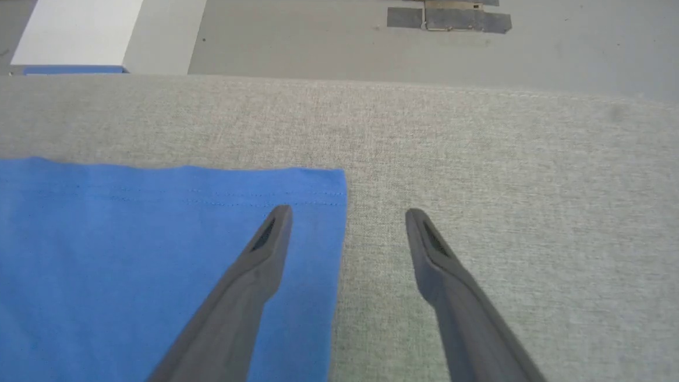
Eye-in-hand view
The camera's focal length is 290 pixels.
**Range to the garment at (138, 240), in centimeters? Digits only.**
14.8

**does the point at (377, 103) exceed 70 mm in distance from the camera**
Yes.

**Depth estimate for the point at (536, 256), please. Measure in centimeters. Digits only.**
14.3

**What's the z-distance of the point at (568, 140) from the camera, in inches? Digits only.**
6.5

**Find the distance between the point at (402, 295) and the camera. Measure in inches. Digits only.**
5.4

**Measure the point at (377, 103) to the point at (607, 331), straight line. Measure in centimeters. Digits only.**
16.4

